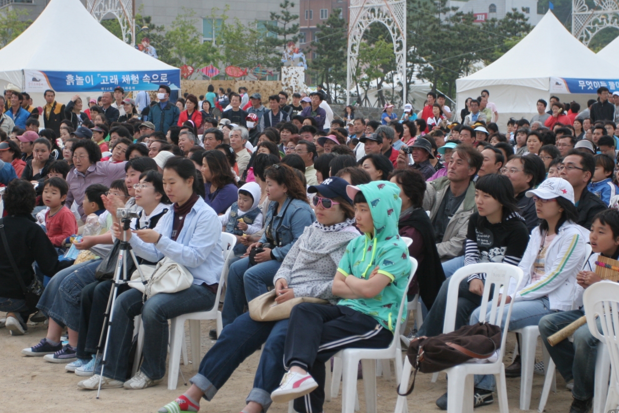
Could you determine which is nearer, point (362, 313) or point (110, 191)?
point (362, 313)

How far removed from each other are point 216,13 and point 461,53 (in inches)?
665

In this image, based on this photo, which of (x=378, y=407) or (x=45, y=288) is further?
(x=45, y=288)

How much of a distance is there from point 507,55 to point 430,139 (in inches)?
548

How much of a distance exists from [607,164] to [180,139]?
466 cm

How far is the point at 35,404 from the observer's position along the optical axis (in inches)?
176

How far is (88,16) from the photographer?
1891 cm

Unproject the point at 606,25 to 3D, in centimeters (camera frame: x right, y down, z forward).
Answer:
(1017, -620, 2677)

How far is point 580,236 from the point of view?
4.49 m

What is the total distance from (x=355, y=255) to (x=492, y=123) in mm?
8011

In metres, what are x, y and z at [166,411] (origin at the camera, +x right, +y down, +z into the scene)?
(-0.79, 1.13, 4.16)

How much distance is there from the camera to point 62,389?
4.77 meters

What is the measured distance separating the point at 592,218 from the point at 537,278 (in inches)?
38.3

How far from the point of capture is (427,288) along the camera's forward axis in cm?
501

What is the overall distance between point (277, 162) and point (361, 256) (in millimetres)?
2508

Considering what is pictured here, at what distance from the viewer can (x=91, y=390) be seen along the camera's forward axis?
4.74m

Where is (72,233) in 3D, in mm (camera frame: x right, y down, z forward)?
(-1982, 227, 6297)

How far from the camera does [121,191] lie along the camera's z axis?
18.7ft

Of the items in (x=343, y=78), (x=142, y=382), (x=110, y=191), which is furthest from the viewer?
(x=343, y=78)

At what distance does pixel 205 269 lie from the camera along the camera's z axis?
486cm

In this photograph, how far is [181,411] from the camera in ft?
13.7

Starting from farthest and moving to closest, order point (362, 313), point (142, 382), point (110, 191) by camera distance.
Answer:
point (110, 191) → point (142, 382) → point (362, 313)

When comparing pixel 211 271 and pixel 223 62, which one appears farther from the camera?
pixel 223 62
